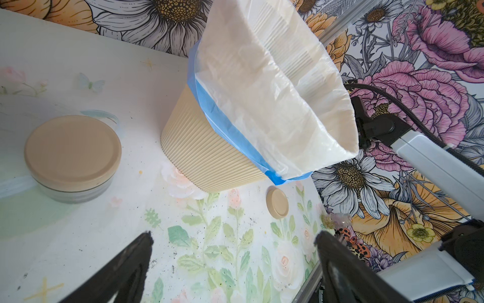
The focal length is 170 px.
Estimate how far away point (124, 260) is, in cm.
7.2
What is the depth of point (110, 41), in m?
0.384
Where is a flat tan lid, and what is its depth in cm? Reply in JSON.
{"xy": [73, 157], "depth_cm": 18.7}
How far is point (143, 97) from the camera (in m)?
0.386
